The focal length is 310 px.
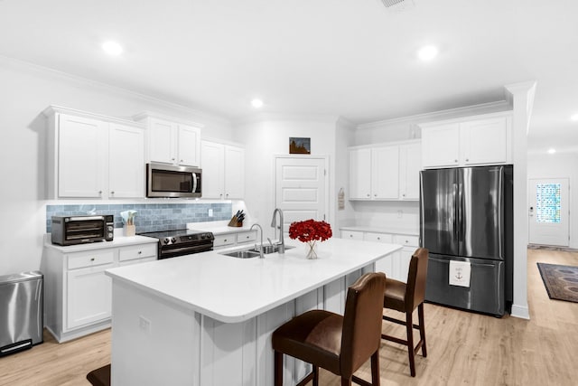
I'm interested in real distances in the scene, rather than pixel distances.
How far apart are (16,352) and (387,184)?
4.91 meters

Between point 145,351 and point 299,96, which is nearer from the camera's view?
point 145,351

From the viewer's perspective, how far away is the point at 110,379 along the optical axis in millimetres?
2230

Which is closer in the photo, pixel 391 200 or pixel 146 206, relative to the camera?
pixel 146 206

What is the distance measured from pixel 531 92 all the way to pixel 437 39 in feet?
6.43

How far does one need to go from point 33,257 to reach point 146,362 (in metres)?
2.40

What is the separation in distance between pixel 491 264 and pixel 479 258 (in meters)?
0.14

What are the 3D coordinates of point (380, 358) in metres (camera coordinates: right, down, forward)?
(0.80, 1.44, 2.74)

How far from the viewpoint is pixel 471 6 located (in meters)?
2.23

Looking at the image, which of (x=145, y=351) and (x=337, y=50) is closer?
(x=145, y=351)

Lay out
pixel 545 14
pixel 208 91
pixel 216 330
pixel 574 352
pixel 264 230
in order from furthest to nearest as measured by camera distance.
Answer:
pixel 264 230 > pixel 208 91 > pixel 574 352 > pixel 545 14 > pixel 216 330

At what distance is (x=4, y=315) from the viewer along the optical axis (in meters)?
2.77

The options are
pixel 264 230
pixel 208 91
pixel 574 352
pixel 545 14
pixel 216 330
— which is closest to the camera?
pixel 216 330

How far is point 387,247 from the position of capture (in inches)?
119

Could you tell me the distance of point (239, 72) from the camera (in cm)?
343

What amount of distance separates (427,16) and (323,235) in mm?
1819

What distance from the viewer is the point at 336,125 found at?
17.0 ft

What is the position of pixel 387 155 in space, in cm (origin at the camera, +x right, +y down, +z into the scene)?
(161, -62, 512)

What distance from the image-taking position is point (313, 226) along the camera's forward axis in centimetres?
241

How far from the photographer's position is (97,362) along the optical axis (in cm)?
265

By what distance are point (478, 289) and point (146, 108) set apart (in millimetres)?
4792

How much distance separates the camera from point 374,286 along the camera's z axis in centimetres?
168

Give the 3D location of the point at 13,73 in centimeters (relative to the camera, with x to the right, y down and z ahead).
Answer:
(-276, -119, 314)
